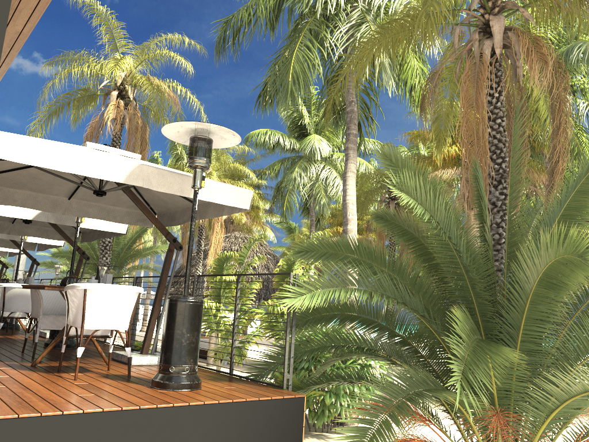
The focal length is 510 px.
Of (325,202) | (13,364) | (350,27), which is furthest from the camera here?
(325,202)

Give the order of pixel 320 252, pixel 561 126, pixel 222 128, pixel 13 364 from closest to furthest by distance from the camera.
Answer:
pixel 222 128
pixel 13 364
pixel 320 252
pixel 561 126

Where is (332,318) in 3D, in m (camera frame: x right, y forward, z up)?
(0.46, 6.25, -1.31)

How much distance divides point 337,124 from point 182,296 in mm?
13145

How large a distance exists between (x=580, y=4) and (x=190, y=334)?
7.55m

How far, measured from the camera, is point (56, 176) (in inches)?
235

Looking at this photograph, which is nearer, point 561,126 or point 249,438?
point 249,438

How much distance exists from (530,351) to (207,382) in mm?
3209

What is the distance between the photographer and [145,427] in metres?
3.29

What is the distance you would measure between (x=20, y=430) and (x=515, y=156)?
16.0 feet

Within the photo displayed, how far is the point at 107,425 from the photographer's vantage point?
3141 mm

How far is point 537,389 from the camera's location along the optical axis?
4862 mm

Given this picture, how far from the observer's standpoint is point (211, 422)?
3.59 meters

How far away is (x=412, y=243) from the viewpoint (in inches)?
257

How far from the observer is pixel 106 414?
3.14 metres

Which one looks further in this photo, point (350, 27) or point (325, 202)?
point (325, 202)

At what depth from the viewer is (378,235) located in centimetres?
2111

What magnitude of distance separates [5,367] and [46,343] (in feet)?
6.58

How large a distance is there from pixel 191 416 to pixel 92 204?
398cm

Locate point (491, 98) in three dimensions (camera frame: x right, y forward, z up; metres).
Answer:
(3.13, 8.09, 1.79)

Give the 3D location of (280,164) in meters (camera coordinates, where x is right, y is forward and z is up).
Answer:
(-0.85, 30.58, 2.78)

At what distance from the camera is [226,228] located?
3016 centimetres

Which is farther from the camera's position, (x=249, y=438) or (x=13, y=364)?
(x=13, y=364)
